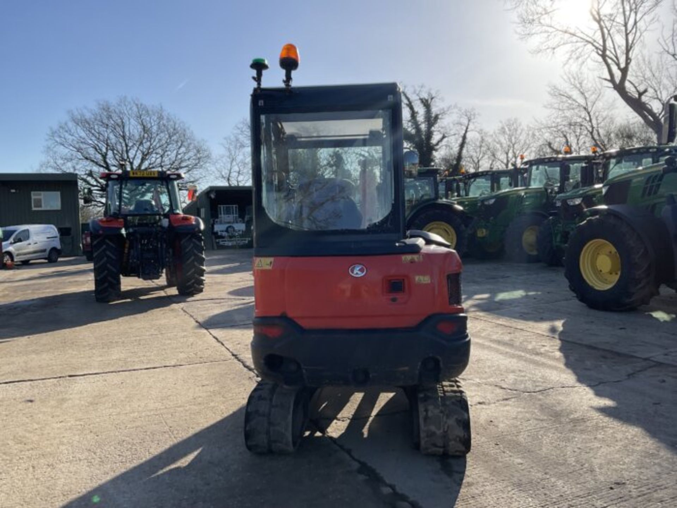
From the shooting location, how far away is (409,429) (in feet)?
12.2

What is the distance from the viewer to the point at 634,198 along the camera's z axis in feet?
25.5

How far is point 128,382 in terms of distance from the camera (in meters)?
5.00

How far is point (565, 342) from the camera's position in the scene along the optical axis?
5.90 meters

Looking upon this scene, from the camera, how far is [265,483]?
9.96 feet

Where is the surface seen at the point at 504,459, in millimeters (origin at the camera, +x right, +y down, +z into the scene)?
(1026, 1270, 3230)

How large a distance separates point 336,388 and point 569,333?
3223 mm

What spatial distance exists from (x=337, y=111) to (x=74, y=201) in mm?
30971

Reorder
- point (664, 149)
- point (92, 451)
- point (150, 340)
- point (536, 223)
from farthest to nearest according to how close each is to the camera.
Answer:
point (536, 223)
point (664, 149)
point (150, 340)
point (92, 451)

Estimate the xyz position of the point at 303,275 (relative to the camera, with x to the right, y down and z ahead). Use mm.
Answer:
(-214, 133, 3193)

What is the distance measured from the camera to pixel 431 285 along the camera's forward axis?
126 inches

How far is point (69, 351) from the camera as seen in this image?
20.5 feet

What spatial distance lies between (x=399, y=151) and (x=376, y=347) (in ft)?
4.21

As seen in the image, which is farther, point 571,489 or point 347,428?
point 347,428

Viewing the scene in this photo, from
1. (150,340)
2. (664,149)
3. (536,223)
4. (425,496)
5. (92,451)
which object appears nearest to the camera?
(425,496)

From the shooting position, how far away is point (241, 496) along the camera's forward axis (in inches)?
114

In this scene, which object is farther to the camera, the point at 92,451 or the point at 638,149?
the point at 638,149

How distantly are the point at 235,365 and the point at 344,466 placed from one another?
248 centimetres

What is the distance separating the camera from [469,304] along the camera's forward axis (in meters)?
8.38

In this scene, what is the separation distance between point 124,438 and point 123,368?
6.09ft

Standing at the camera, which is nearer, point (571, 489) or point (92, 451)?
point (571, 489)

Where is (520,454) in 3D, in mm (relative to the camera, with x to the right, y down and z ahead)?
(1143, 1258, 3285)

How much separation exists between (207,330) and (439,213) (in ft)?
26.0
